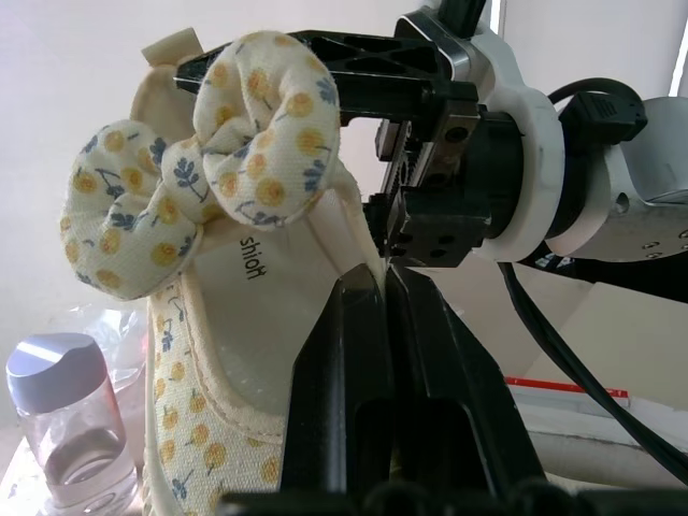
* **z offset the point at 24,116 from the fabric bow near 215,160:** 15.0 inches
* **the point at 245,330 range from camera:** 4.9 inches
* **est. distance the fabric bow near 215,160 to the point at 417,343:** 2.1 inches
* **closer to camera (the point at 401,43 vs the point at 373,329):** the point at 373,329
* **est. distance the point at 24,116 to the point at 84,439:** 15.3 inches
